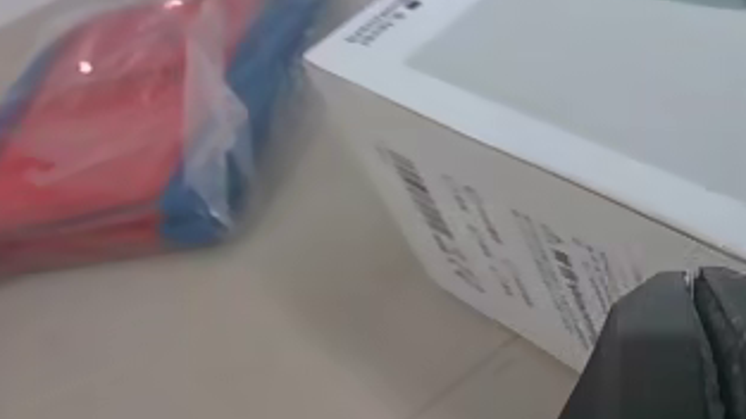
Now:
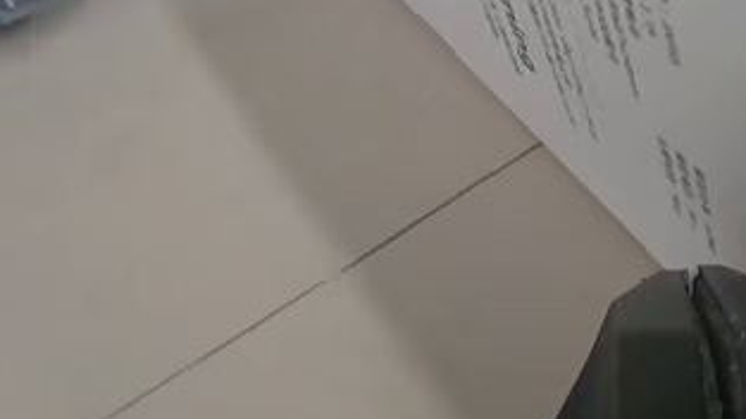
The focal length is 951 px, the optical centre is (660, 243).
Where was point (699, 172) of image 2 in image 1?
out of view
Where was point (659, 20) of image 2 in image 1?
out of view
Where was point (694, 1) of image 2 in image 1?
out of view
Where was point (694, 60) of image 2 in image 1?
out of view
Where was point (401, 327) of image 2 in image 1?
out of view
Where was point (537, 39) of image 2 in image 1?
hidden
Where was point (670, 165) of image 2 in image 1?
out of view
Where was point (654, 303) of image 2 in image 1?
on the gripper
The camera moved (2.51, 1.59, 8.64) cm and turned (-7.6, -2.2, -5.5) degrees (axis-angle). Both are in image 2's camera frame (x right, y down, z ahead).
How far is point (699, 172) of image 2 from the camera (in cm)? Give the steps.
In image 1: out of view, so can't triangulate
Depth by eye ≈ 10.7 cm
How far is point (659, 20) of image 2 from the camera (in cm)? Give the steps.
In image 1: out of view, so can't triangulate
Depth by eye ≈ 9.4 cm
